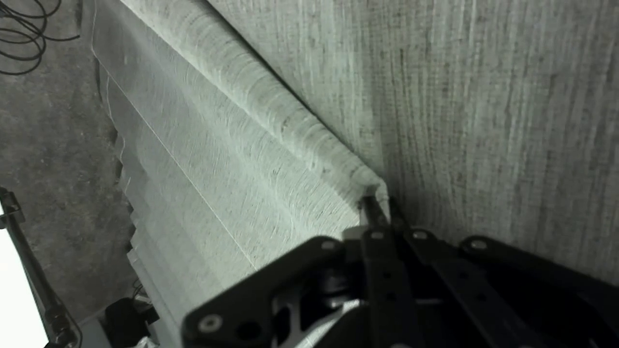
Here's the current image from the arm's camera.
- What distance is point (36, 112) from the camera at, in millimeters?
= 1592
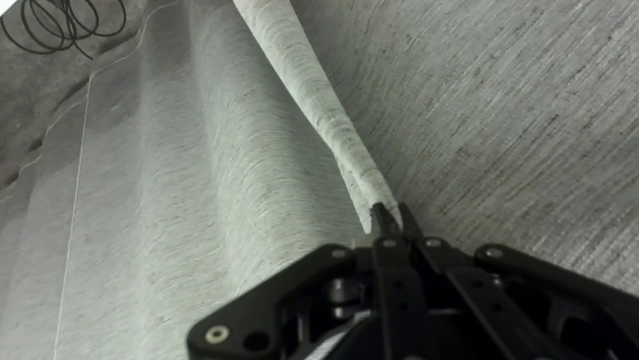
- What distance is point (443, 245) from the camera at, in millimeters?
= 127
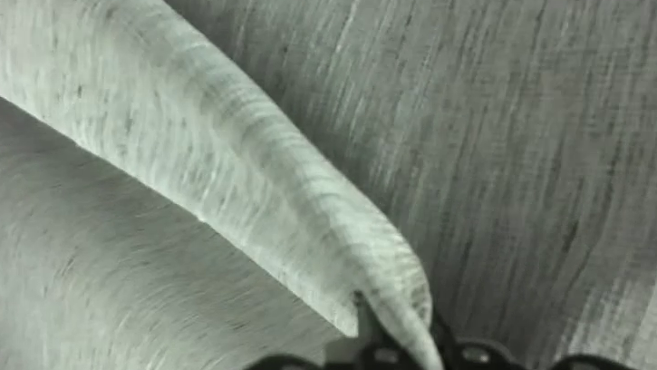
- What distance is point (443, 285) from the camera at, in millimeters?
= 188
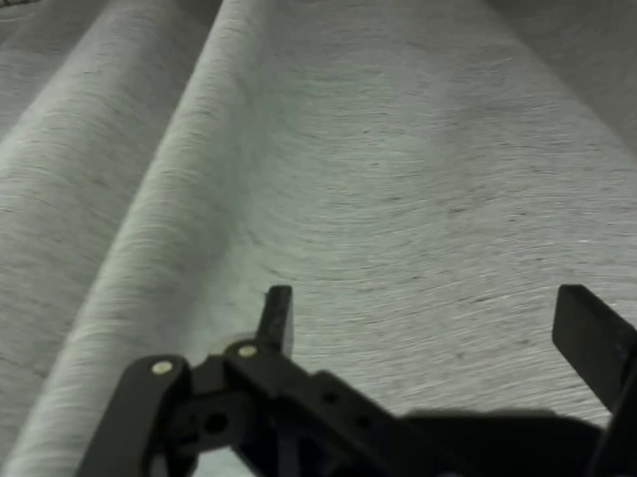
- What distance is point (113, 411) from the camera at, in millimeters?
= 95
